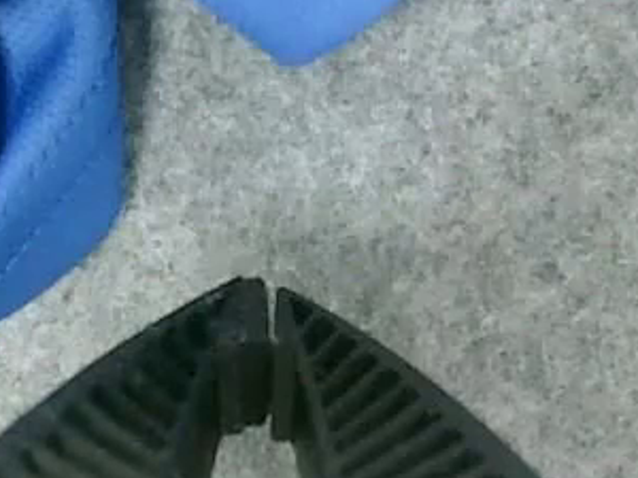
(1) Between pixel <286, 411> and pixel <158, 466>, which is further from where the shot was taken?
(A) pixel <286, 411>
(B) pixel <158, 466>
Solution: A
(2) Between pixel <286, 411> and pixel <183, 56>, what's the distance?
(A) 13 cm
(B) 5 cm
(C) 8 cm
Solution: B
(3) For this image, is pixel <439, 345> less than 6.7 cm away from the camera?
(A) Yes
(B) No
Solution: B
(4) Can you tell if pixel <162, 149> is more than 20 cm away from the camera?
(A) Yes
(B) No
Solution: B
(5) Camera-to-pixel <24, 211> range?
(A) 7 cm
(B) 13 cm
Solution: B
